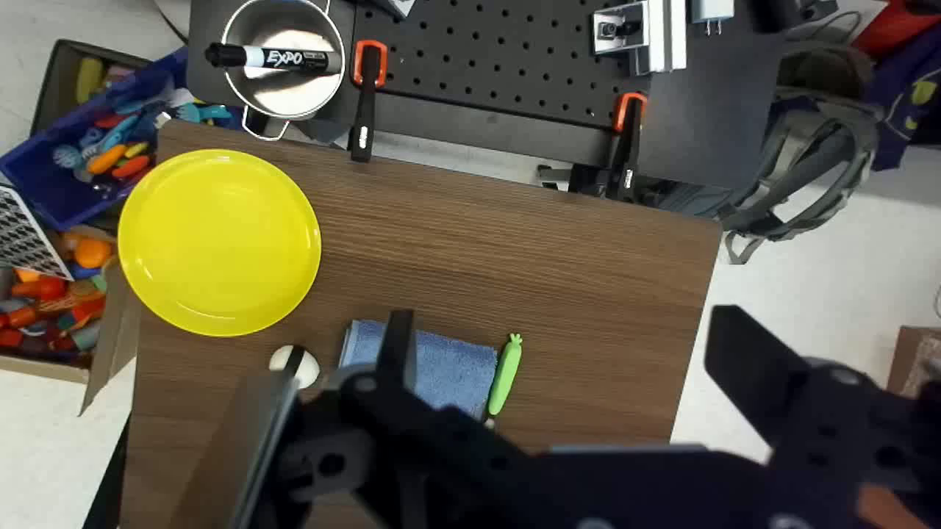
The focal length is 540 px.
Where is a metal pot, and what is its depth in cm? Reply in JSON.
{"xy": [294, 103], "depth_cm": 53.2}
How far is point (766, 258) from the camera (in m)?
1.549
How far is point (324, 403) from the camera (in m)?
0.115
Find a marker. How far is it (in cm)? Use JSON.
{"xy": [276, 58], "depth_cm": 49.4}
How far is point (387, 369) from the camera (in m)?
0.123
